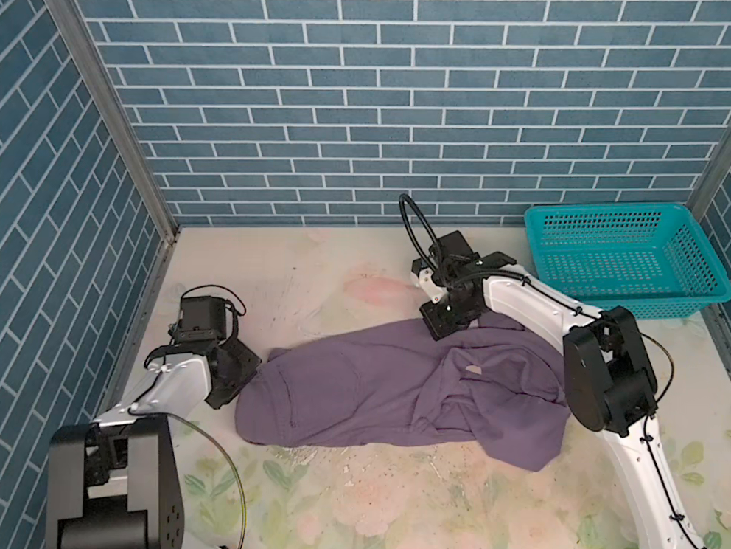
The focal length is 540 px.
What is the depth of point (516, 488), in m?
0.869
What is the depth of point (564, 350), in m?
0.623
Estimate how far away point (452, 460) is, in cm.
89.6
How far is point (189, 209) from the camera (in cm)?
123.7
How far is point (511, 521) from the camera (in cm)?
83.7
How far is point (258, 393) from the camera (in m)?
0.877
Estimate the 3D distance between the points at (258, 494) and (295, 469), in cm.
6.7
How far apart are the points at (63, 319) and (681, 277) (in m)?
1.155
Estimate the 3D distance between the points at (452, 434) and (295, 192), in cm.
62.5
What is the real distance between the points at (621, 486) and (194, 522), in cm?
62.6
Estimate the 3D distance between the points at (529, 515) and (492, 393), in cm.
20.1
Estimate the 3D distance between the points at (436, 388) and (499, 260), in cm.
26.5
